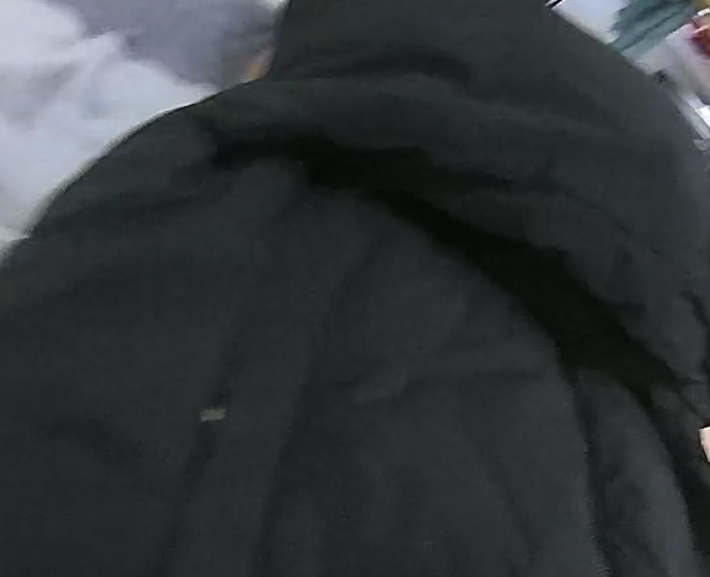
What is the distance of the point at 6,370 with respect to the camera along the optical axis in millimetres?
141

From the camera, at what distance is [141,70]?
0.328 meters

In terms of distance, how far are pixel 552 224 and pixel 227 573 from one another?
0.252m

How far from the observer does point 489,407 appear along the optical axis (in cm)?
26.9

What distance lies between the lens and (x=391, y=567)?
0.581ft

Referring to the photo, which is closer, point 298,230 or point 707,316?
point 298,230

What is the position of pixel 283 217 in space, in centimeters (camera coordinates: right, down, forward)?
(-3.1, -3.2, 26.7)

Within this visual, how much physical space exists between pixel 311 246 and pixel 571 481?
0.557 ft

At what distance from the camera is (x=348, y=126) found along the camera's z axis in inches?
10.83

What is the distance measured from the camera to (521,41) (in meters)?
0.298

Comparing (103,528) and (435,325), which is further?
(435,325)

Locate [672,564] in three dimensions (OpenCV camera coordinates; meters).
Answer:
(0.201, 0.152, 0.300)

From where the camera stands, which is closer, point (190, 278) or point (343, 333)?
point (190, 278)

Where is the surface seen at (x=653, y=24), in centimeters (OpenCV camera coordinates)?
(93.6, -90.0, 159.5)

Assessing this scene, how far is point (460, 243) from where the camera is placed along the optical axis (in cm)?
35.5

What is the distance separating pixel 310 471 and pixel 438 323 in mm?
123

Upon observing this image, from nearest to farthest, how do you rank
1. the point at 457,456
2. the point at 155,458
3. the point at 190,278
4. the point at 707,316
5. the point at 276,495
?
1. the point at 155,458
2. the point at 276,495
3. the point at 190,278
4. the point at 457,456
5. the point at 707,316

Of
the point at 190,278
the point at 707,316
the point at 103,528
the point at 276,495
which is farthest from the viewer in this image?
the point at 707,316

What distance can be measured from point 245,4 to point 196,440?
16.75 inches

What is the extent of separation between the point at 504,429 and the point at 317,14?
0.826ft

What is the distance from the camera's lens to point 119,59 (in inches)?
12.59

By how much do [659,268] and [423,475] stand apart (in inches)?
8.75

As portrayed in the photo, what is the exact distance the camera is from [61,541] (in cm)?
12.1
